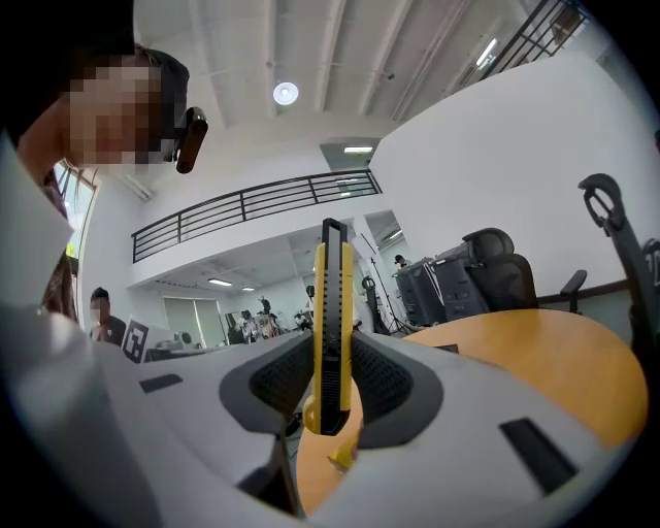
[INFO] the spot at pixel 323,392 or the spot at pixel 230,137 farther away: The spot at pixel 230,137.
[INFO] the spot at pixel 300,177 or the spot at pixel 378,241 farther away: The spot at pixel 378,241.
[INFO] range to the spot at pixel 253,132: 3.39 meters.
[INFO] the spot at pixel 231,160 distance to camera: 3.20 meters.
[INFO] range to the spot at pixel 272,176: 3.32 meters.
